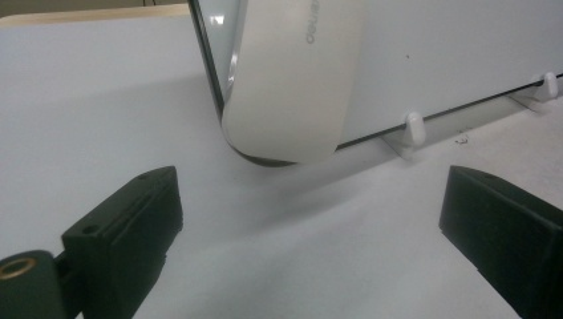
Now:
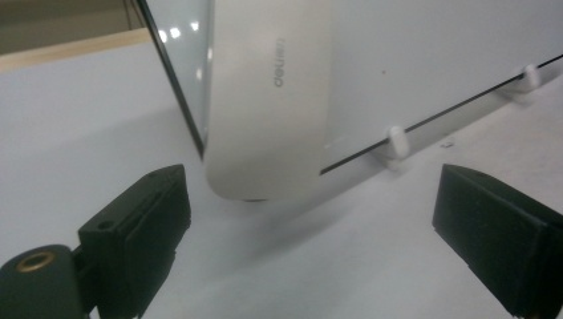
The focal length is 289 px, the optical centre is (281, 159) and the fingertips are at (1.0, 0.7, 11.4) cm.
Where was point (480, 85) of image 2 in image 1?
[499, 86]
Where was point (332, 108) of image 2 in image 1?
[355, 83]
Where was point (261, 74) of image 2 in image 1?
[294, 27]
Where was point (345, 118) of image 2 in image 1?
[366, 96]
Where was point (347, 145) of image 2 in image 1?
[364, 124]
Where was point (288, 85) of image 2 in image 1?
[320, 44]
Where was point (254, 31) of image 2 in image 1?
out of view
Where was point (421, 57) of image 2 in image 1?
[446, 48]
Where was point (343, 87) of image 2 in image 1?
[367, 64]
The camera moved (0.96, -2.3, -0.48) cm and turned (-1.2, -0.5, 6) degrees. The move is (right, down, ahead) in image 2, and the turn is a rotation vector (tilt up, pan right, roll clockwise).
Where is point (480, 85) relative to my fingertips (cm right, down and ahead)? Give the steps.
In image 1: (499, 86)
Lens distortion: small
Without the rotation = (499, 86) rotated by (1.2, 0.5, -6) degrees = (495, 56)
Parallax in y = 56 − 85 = -29 px
Pixels from centre = 56 − 159 = -103 px
Depth = (focal length × move down − pixels from centre × move ahead) ÷ parallax = (289 × (-2.3) − (-103) × (-0.48)) ÷ (-29) = (-664.7 − 49.44) ÷ (-29) = -714.14 ÷ (-29) = 24.6 cm
Right of the camera ≈ 17.1 cm
Down from the camera ≈ -6.4 cm
From the fingertips = (right, down, depth) − fingertips = (17.1, -6.4, 24.6) − (1.0, 0.7, 11.4) = (16.1, -7.1, 13.2) cm
If I closed now, would that point be between the fingertips? no
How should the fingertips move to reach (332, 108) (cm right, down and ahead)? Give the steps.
In image 1: (355, 83)
Lens distortion: small
Without the rotation = (355, 83) rotated by (1.2, 0.5, -6) degrees = (349, 69)
Parallax in y = 69 − 108 = -39 px
Pixels from centre = 69 − 159 = -90 px
Depth = (focal length × move down − pixels from centre × move ahead) ÷ parallax = (289 × (-2.3) − (-90) × (-0.48)) ÷ (-39) = (-664.7 − 43.2) ÷ (-39) = -707.9 ÷ (-39) = 18.2 cm
Right of the camera = (x − centre x) × depth ÷ focal length = (332 − 281) × 18.2 ÷ 289 = 3.2 cm
Down from the camera = (y − centre y) × depth ÷ focal length = (108 − 159) × 18.2 ÷ 289 = -3.2 cm
From the fingertips = (right, down, depth) − fingertips = (3.2, -3.2, 18.2) − (1.0, 0.7, 11.4) = (2.2, -3.9, 6.8) cm
If I closed now, would that point be between the fingertips? no
